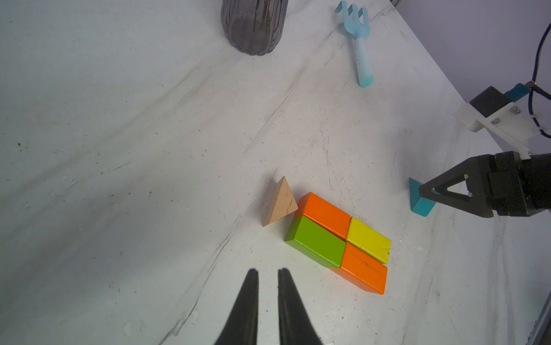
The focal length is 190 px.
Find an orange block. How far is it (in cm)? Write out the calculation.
Position in the image: (314, 207)
Opposite edges: (320, 225), (329, 203)
Span in the image = sqrt((329 - 320)**2 + (225 - 203)**2) = 24 px
Real span ~ 2.8 cm
Distance from the camera = focal length * real span / span in the image = 190 * 2.8 / 24 = 22.2 cm
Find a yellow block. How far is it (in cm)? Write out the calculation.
Position in the image: (362, 236)
Opposite edges: (349, 228), (389, 253)
Span in the image = sqrt((389 - 349)**2 + (253 - 228)**2) = 47 px
Real span ~ 5.9 cm
Distance from the camera = focal length * real span / span in the image = 190 * 5.9 / 47 = 23.9 cm
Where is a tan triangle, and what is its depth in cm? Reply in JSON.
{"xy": [284, 205], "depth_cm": 22.2}
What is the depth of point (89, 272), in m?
0.176
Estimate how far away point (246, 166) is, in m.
0.257
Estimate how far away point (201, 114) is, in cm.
26.3
